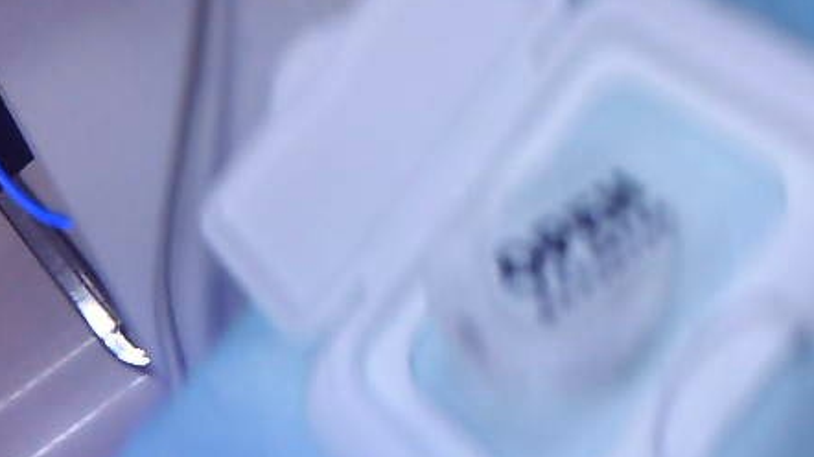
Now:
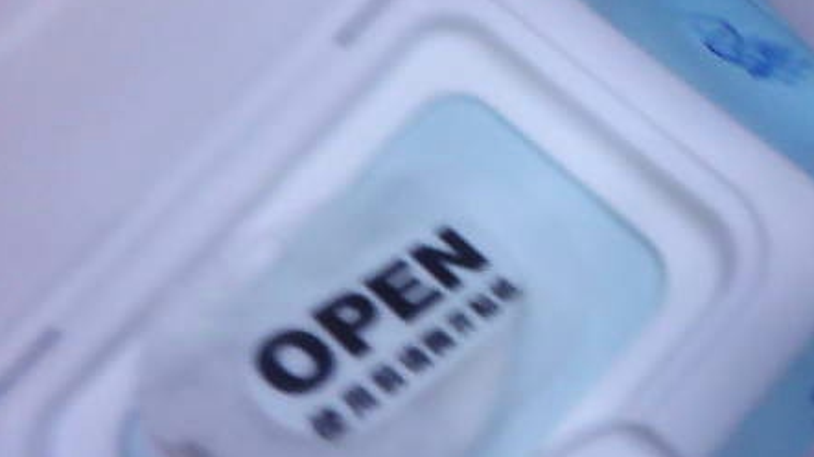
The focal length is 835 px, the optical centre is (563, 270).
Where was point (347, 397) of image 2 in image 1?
[559, 284]
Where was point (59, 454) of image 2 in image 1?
[373, 374]
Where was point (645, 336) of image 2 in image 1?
[773, 229]
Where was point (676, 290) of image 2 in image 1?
[793, 191]
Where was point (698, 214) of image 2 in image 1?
[800, 133]
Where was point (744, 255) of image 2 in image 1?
out of view
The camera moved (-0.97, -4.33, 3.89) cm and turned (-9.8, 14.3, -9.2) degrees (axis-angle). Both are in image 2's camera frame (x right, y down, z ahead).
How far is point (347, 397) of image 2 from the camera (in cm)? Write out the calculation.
Match in image 1: (559, 284)
Lens distortion: small
Corrected for the turn = (559, 284) rotated by (9.8, -14.3, 9.2) degrees = (354, 120)
Disparity in y = 120 - 397 = -277 px
Pixels from centre = 120 - 270 = -150 px
Depth = (focal length * move down - pixels from centre * move ahead) / disparity = (835 * (-4.33) - (-150) * 3.89) / (-277) = (-3615.55 - (-583.5)) / (-277) = -3032.05 / (-277) = 10.9 cm
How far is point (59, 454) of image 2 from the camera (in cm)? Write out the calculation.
Match in image 1: (373, 374)
Lens distortion: small
Corrected for the turn = (373, 374) rotated by (9.8, -14.3, 9.2) degrees = (133, 181)
Disparity in y = 181 - 454 = -273 px
Pixels from centre = 181 - 270 = -89 px
Depth = (focal length * move down - pixels from centre * move ahead) / disparity = (835 * (-4.33) - (-89) * 3.89) / (-273) = (-3615.55 - (-346.21)) / (-273) = -3269.34 / (-273) = 12.0 cm
